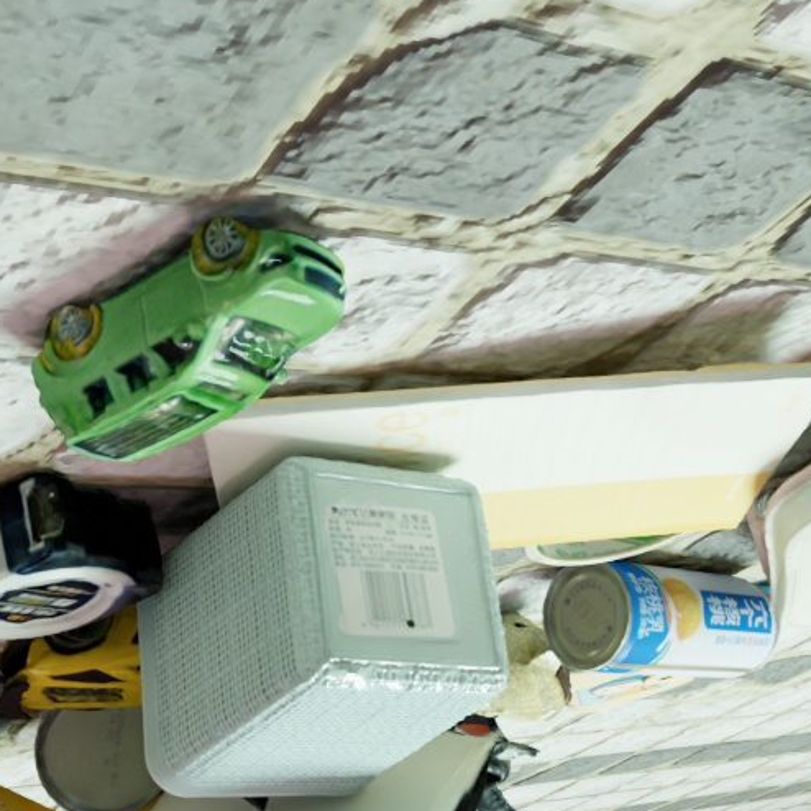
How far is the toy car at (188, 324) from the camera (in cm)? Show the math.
Edge pixels: (51, 420), (333, 252)
Actual span ≈ 8.6 cm
Span in pixels = √((333 - 51)² + (420 - 252)²) = 328 px
Focal length ≈ 1510 px
Depth = focal length · actual span / span in pixels = 1510 · 8.6 / 328 = 39.6 cm
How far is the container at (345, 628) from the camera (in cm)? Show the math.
Edge pixels: (138, 626), (501, 626)
Actual span ≈ 12.5 cm
Span in pixels = 501 - 138 = 363 px
Depth = focal length · actual span / span in pixels = 1510 · 12.5 / 363 = 52.0 cm
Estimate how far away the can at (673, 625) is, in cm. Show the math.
Edge pixels: (542, 613), (776, 624)
Actual span ≈ 11.6 cm
Span in pixels = √((776 - 542)² + (624 - 613)²) = 234 px
Depth = focal length · actual span / span in pixels = 1510 · 11.6 / 234 = 74.9 cm
